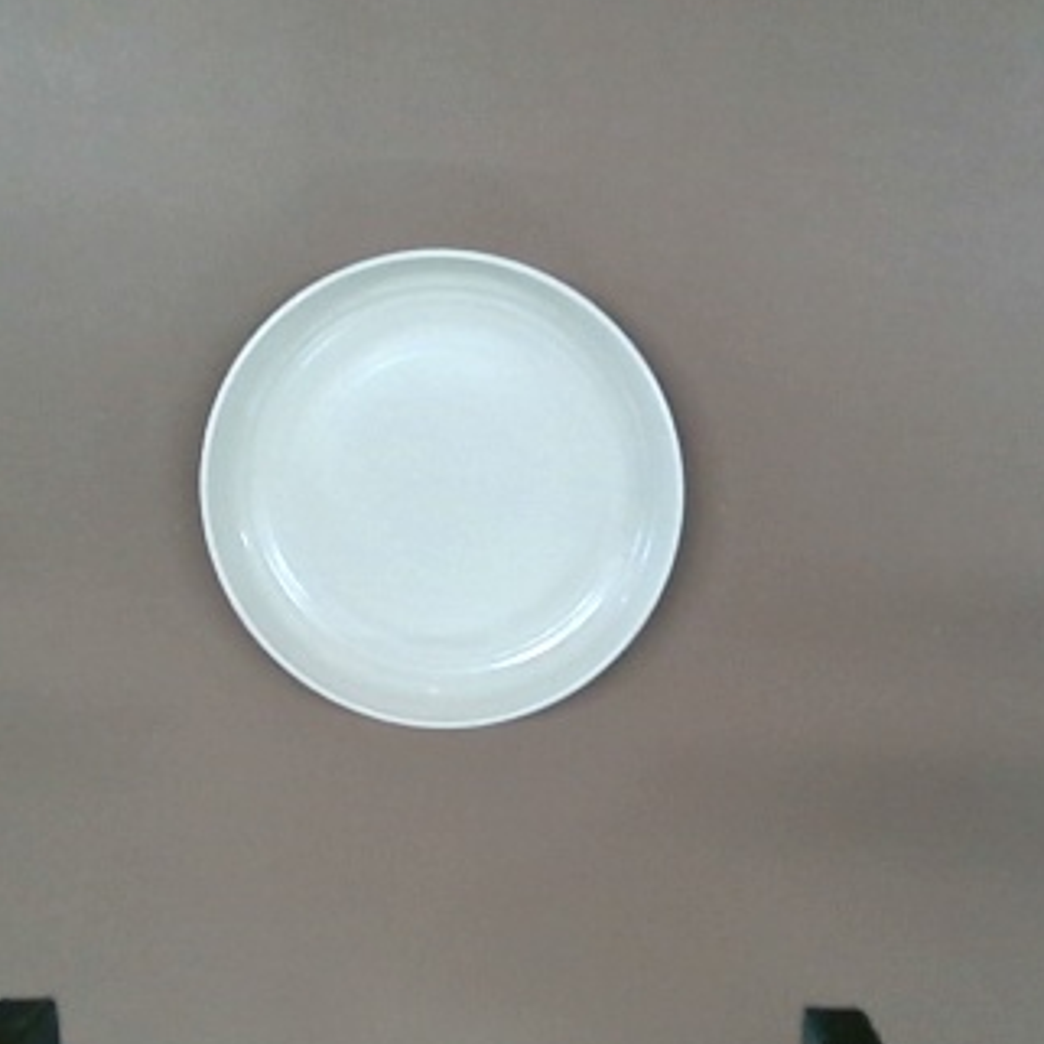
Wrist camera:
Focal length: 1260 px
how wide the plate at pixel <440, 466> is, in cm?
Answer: 19.9 centimeters.
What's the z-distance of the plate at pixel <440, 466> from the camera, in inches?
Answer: 21.0 inches.
